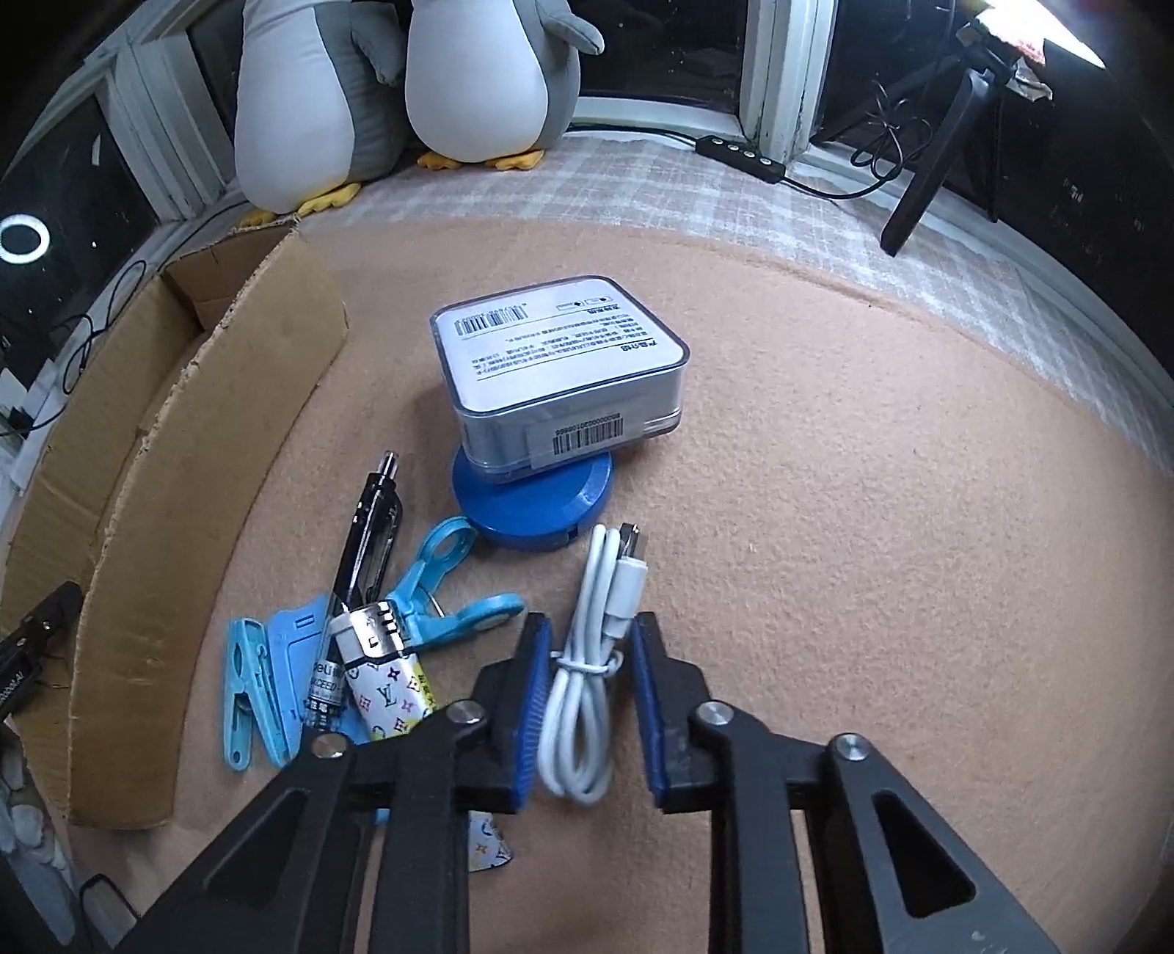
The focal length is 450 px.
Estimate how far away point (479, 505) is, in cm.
12.9
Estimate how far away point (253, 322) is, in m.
0.117
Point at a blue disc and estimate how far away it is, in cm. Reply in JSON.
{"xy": [540, 511], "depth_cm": 12.7}
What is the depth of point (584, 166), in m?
0.245
